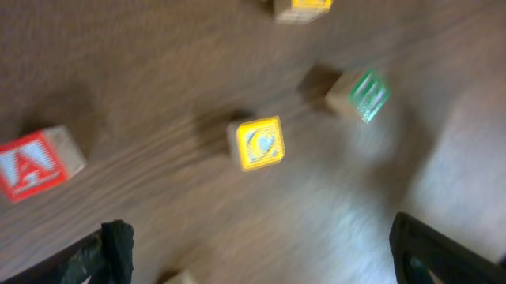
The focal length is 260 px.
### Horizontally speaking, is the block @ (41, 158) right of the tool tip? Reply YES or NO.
NO.

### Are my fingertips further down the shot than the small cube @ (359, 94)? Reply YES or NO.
YES.

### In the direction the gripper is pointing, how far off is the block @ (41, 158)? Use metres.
0.050 metres.

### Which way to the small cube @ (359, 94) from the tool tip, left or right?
Right.

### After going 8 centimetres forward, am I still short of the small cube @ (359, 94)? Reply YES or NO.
YES.

